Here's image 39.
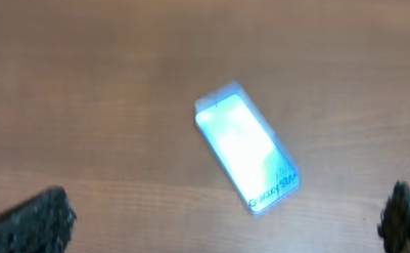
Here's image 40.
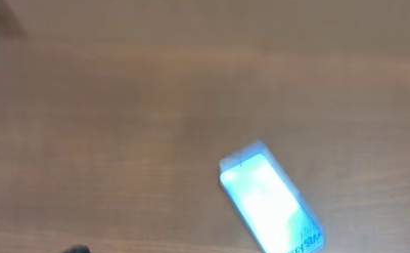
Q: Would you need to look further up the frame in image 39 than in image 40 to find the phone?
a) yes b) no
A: a
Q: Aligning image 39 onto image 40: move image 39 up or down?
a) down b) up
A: a
